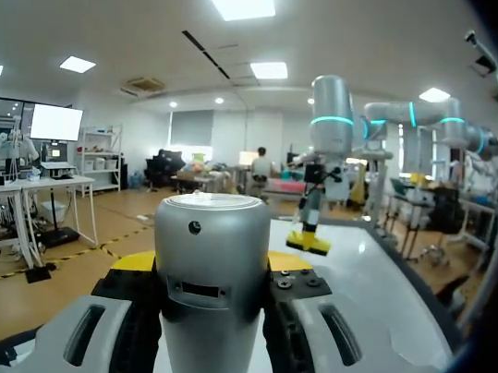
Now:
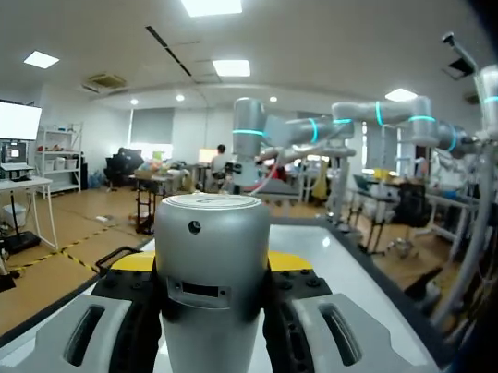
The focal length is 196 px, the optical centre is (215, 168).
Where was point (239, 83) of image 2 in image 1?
[277, 85]
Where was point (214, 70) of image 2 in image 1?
[252, 73]
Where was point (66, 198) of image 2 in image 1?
[106, 196]
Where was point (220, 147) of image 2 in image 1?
[260, 149]
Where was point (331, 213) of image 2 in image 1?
[368, 218]
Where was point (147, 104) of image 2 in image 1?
[186, 107]
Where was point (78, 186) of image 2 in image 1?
[117, 185]
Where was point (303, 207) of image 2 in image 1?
[341, 211]
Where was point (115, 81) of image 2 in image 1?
[153, 85]
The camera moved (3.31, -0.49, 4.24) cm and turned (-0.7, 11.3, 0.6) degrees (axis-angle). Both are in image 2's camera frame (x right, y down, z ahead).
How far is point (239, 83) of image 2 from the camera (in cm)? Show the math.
Same point in image 1: (277, 85)
Lens distortion: too large to triangulate
Depth ≈ 384.0 cm
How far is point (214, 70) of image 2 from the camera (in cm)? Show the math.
Same point in image 1: (252, 73)
Lens distortion: too large to triangulate
Depth ≈ 334.5 cm
